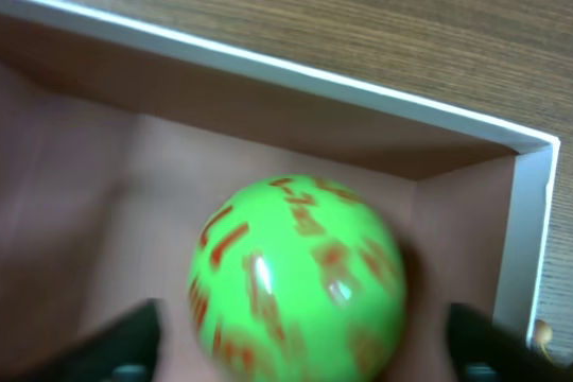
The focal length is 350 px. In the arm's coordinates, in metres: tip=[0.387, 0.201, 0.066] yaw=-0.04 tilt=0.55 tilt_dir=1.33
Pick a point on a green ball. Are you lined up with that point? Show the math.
Green ball: pixel (297, 284)
Spot straight below the gripper: (311, 315)
Error right in the picture ≈ -0.003 m
Error up in the picture ≈ 0.009 m
Picture right, in the arm's axes = (cos(yaw), sin(yaw)) = (cos(-0.04), sin(-0.04)) = (0.999, -0.040)
Picture up, in the arm's axes = (-sin(yaw), cos(yaw)) = (0.040, 0.999)
Move = error right * picture right + error up * picture up = -0.003 * (0.999, -0.040) + 0.009 * (0.040, 0.999) = (-0.003, 0.009) m
Target = tip + move = (0.387, 0.201) + (-0.003, 0.009) = (0.384, 0.210) m
Distance to move = sqrt((-0.003)^2 + 0.009^2) = 0.009 m
Lined up (within 0.02 m)? 0.009 < 0.02, so yes
